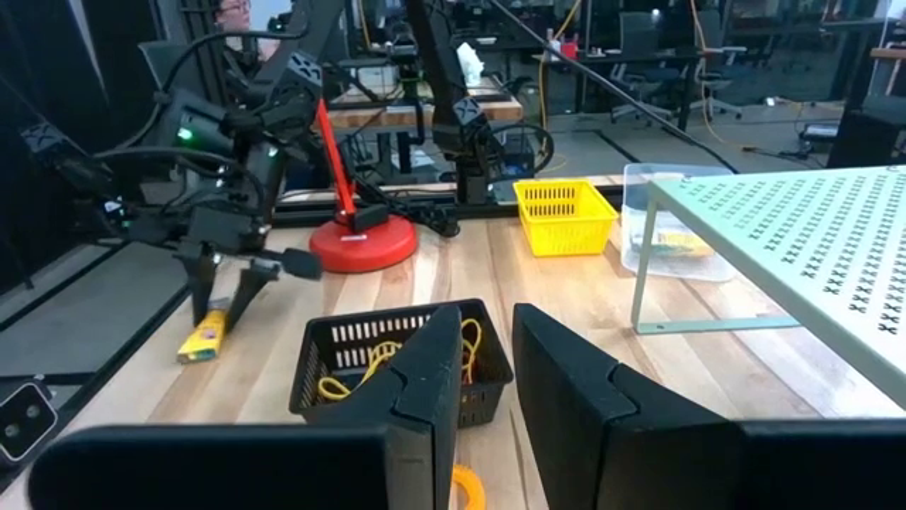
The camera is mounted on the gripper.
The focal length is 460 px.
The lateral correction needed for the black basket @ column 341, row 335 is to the left.
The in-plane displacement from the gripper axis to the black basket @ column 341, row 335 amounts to 11 centimeters left and 15 centimeters down.
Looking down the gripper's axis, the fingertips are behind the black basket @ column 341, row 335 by 26 centimeters.
